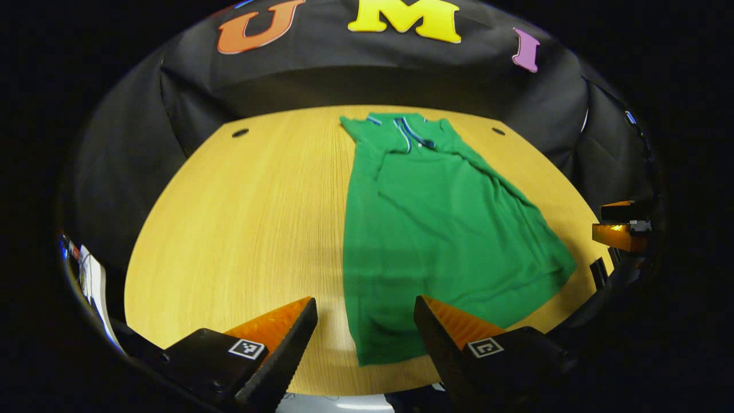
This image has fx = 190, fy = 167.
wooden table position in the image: column 241, row 229
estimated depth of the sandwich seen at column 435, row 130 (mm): Not visible
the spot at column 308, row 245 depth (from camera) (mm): 192
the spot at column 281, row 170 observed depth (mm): 274
